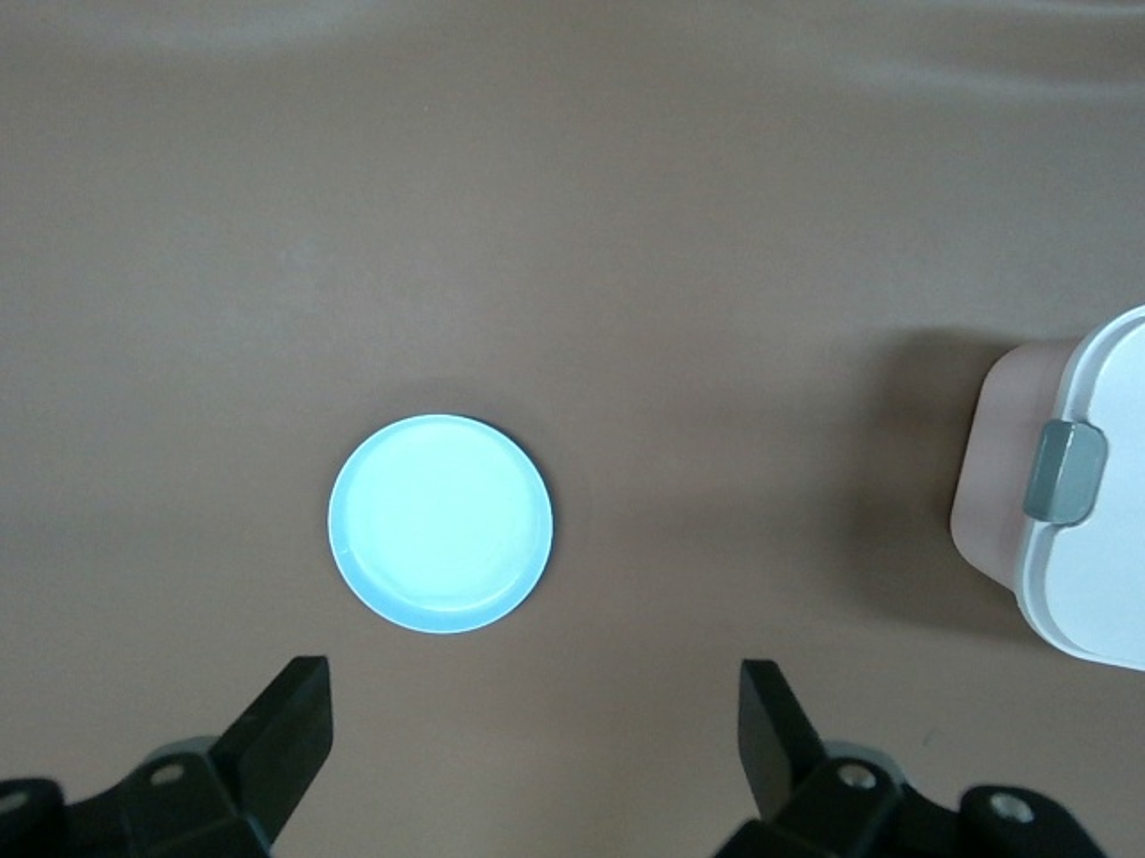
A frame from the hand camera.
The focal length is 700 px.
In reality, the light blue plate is seven inches wide.
